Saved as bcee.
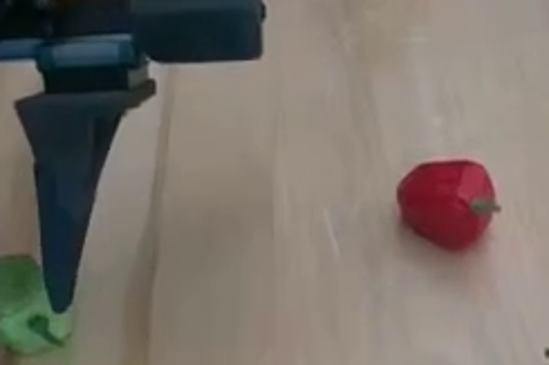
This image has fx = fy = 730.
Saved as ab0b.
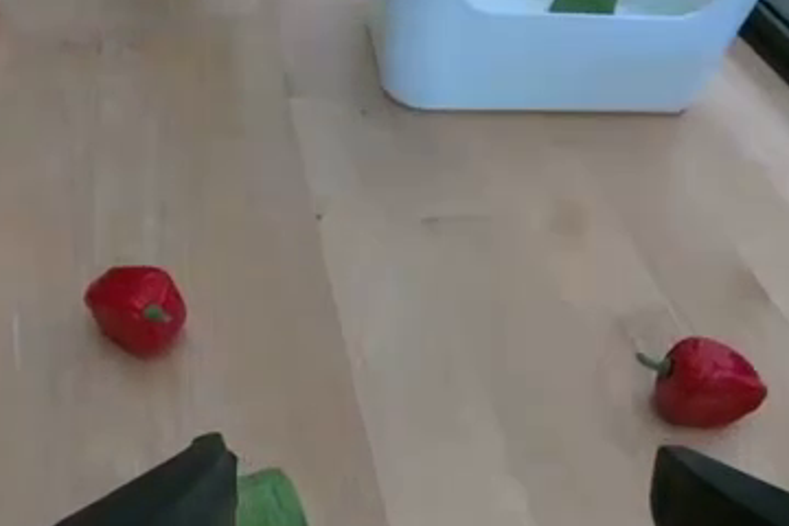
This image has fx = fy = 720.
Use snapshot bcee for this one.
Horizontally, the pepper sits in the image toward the right.
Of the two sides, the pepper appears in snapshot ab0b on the right.
